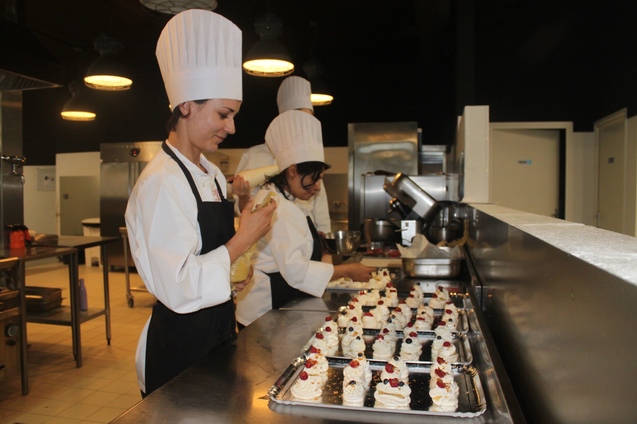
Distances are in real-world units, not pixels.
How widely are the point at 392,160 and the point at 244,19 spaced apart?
254 centimetres

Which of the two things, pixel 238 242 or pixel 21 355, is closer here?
pixel 238 242

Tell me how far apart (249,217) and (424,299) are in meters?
0.94

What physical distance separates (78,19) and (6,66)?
3.36 m

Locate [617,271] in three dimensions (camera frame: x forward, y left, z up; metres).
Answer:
(0.52, -0.35, -0.07)

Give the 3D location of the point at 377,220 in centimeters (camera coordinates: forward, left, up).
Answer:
(393, -52, -7)

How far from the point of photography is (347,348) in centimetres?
143

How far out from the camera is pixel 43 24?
5.77 meters

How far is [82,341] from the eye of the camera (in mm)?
4207

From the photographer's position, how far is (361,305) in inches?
74.1

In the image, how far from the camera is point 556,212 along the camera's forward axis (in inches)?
237

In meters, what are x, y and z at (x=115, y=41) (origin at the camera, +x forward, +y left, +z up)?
(4.48, 2.05, 1.72)

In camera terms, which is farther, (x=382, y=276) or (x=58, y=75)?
(x=58, y=75)

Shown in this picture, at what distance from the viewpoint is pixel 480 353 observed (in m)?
1.26

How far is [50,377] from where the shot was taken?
11.1ft

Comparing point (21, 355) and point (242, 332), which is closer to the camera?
point (242, 332)

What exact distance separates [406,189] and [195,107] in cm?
238

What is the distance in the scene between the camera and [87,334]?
14.5 ft

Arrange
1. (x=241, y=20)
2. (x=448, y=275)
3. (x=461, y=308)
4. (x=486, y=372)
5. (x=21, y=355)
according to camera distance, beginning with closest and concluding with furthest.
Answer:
(x=486, y=372) → (x=461, y=308) → (x=448, y=275) → (x=21, y=355) → (x=241, y=20)

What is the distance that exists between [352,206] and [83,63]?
198 inches

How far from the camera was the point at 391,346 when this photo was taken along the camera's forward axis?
1410mm

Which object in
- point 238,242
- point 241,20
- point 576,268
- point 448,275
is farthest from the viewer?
point 241,20

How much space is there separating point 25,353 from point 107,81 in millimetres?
2903
